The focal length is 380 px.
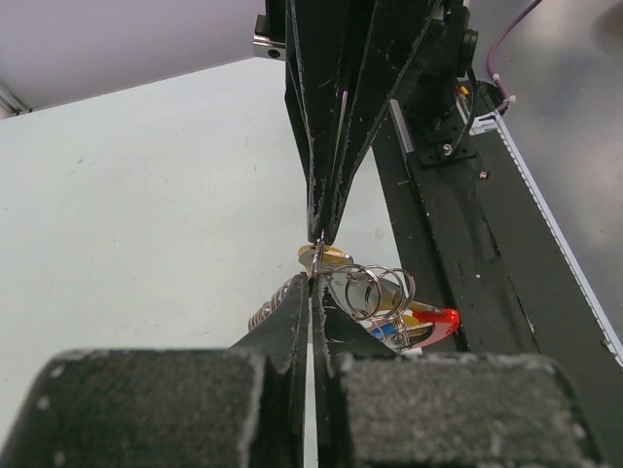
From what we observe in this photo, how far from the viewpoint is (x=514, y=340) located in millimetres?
353

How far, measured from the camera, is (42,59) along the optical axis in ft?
2.412

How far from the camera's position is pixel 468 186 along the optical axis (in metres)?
0.452

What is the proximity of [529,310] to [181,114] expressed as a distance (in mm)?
583

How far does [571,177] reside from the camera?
0.434 m

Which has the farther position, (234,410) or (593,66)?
(593,66)

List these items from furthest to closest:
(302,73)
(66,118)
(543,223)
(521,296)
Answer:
(66,118)
(543,223)
(521,296)
(302,73)

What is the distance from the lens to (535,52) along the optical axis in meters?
0.553

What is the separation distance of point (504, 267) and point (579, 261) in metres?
0.073

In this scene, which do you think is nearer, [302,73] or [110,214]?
[302,73]

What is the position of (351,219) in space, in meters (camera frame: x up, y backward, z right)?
(0.021, -0.463, 0.045)

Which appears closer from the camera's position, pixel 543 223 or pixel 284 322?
pixel 284 322

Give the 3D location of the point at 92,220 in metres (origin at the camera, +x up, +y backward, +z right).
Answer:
(0.023, -0.548, -0.323)

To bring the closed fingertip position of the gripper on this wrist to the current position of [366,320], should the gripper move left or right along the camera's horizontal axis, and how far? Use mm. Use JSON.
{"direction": "right", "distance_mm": 25}

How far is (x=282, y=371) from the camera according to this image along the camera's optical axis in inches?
1.74

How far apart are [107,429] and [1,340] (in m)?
0.587

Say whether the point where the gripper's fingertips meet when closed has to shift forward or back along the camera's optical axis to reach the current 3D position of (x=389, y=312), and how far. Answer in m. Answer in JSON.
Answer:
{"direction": "forward", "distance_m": 0.029}

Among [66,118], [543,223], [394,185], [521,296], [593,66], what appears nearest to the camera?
[521,296]

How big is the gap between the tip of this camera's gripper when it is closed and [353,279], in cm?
2.6

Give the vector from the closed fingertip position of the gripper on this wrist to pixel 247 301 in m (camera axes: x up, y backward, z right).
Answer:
(-0.056, -0.281, -0.074)

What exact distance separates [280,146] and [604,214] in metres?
0.405

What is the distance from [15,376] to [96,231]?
0.200m

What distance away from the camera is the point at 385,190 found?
0.484 meters

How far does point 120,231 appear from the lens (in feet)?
1.726

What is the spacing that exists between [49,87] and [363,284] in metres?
0.902

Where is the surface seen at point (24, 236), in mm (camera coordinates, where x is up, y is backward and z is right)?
(1, -558, -430)

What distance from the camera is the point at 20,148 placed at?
677mm
